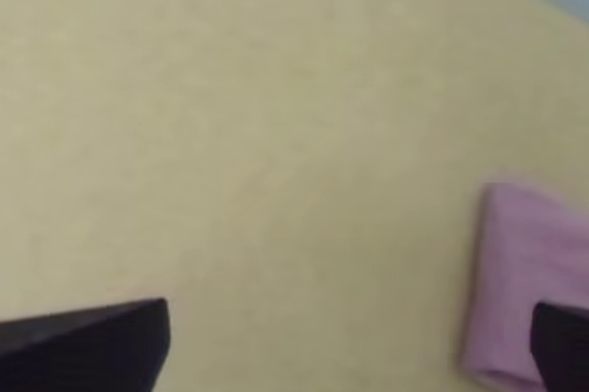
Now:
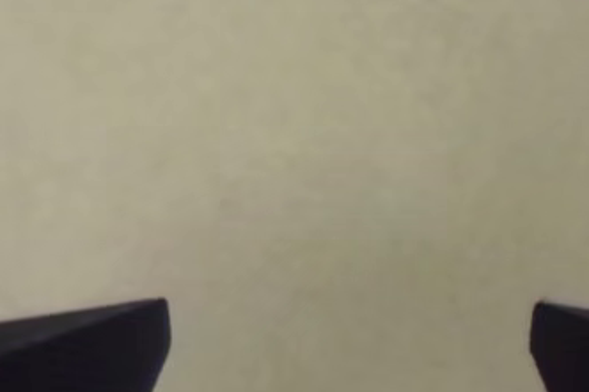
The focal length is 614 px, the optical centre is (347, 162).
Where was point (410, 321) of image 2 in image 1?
[207, 337]
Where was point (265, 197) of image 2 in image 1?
[71, 229]
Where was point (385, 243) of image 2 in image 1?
[181, 266]
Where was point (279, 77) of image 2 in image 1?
[84, 119]
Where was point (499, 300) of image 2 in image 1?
[296, 314]
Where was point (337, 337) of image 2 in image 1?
hidden
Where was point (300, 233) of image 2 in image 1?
[103, 259]
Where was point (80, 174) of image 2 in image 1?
out of view
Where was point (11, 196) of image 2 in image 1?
out of view
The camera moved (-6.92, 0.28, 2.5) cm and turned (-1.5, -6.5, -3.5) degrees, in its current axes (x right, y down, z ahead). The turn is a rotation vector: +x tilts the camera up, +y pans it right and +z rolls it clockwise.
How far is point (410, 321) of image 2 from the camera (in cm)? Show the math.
In image 1: (207, 337)
Lens distortion: too large to triangulate
Estimated depth ≈ 27.1 cm
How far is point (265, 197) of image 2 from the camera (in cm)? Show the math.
In image 1: (71, 229)
Lens distortion: too large to triangulate
Estimated depth ≈ 27.0 cm
